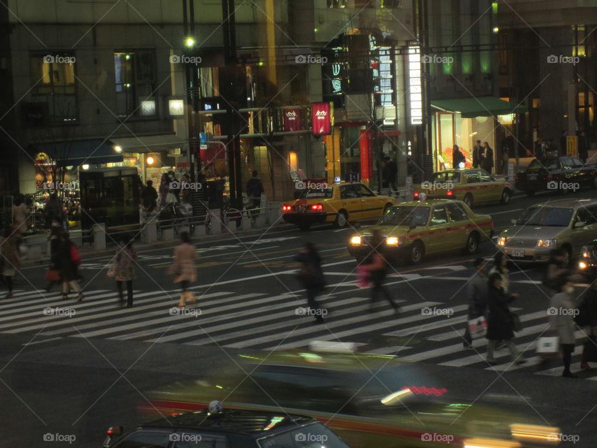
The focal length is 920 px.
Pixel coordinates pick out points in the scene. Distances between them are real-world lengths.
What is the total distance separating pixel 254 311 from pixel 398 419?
11052 mm

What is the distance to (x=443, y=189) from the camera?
36.3m

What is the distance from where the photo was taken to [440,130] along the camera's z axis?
54.8m

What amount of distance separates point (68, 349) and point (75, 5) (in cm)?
2650

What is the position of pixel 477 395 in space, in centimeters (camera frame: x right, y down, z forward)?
(236, 226, 1211)

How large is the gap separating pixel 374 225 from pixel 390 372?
1625 cm

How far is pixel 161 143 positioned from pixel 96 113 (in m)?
3.22

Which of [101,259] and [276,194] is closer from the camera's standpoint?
[101,259]

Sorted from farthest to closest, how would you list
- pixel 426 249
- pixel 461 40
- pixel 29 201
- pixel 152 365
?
1. pixel 461 40
2. pixel 29 201
3. pixel 426 249
4. pixel 152 365

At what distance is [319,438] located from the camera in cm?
619

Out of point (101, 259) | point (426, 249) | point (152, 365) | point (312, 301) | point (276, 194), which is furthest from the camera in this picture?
point (276, 194)

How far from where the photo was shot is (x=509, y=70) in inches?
2623

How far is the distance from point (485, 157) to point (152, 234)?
87.4 ft

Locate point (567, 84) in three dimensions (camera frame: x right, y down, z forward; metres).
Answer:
(19.39, -10.07, 66.12)

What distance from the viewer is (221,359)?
14766mm

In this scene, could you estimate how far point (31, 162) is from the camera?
37.8 meters

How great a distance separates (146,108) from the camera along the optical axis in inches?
1657

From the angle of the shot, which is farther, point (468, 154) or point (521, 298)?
point (468, 154)

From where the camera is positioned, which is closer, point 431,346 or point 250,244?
point 431,346

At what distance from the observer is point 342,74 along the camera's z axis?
158 ft

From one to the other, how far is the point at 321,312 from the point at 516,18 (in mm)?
49437

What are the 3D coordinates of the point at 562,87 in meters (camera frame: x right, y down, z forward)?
(19.17, -9.87, 66.62)

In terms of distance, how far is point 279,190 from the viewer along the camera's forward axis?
4578 cm
